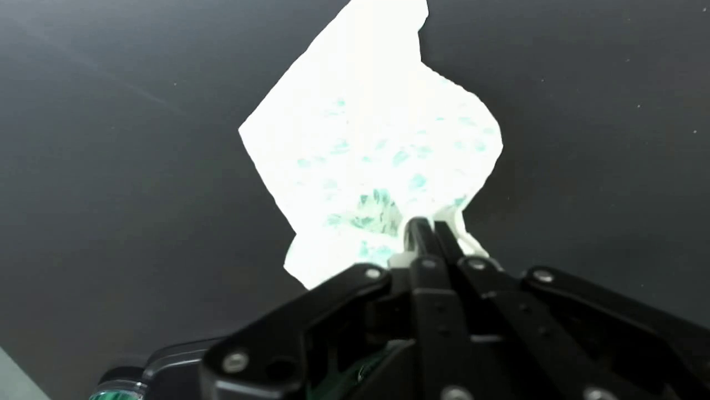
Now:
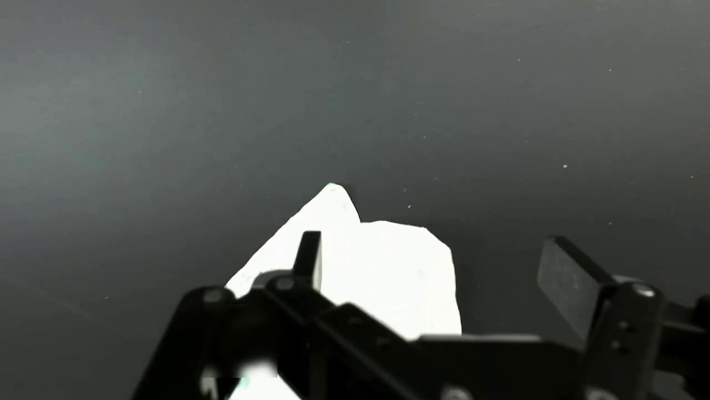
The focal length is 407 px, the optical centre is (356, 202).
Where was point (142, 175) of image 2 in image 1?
out of view
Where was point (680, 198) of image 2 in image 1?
out of view
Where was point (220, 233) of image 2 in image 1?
[280, 16]
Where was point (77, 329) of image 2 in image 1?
[153, 113]
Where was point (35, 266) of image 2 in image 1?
[104, 48]
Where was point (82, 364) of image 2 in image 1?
[163, 146]
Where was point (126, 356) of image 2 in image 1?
[201, 140]
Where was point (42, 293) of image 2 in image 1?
[116, 76]
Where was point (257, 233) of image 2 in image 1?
[318, 16]
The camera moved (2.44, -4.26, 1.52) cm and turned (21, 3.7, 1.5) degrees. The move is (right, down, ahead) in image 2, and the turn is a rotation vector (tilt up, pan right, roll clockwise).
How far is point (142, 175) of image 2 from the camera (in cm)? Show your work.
Same point in image 1: out of view, so can't triangulate
Estimated depth: about 29.4 cm
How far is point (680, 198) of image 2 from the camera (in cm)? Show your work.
Same point in image 1: out of view, so can't triangulate
Estimated depth: about 31.5 cm
